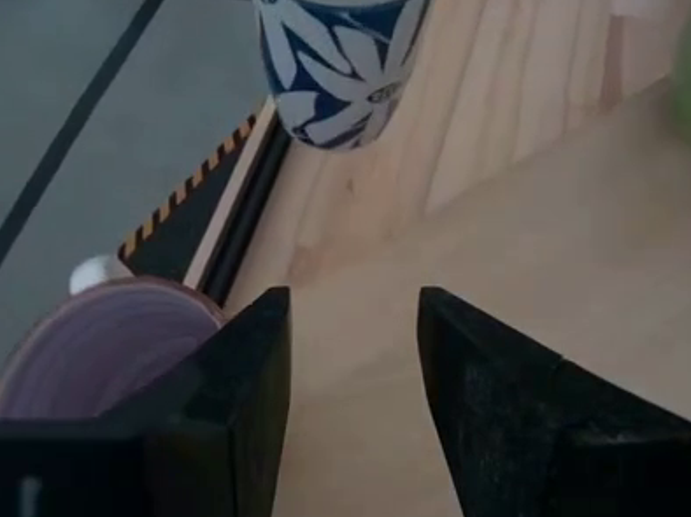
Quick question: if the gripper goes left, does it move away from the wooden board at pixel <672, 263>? Yes.
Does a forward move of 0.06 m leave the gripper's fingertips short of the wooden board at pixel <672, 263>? Yes.
